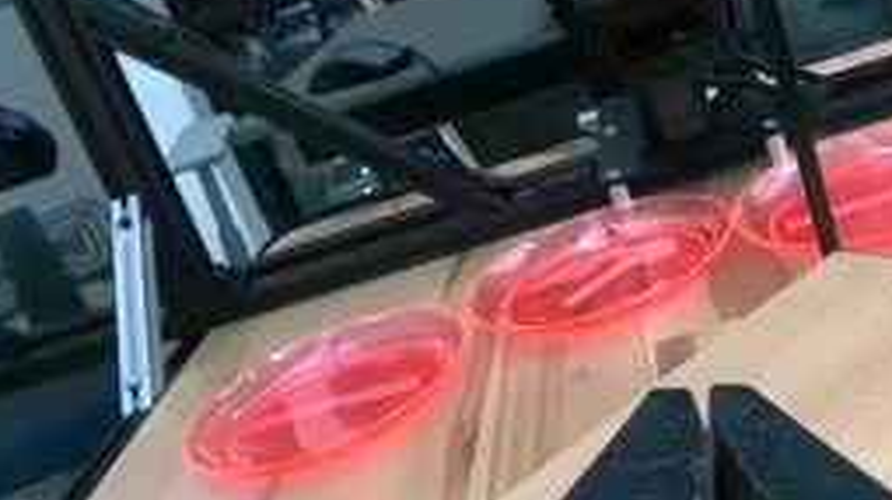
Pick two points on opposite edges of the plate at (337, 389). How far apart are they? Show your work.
Physical size ≈ 16.0 cm
Edges: (193, 463), (462, 329)
Size in the image = √((462 - 193)² + (463 - 329)²) = 301 px
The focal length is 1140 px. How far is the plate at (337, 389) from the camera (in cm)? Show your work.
Distance from the camera = focal length × physical size / size in the image = 1140 × 16.0 / 301 = 60.6 cm
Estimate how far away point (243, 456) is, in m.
0.578
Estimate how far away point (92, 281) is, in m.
0.866
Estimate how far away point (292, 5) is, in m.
3.406
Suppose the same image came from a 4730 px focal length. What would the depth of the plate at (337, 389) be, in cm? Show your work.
Distance from the camera = focal length × physical size / size in the image = 4730 × 16.0 / 301 = 251.4 cm
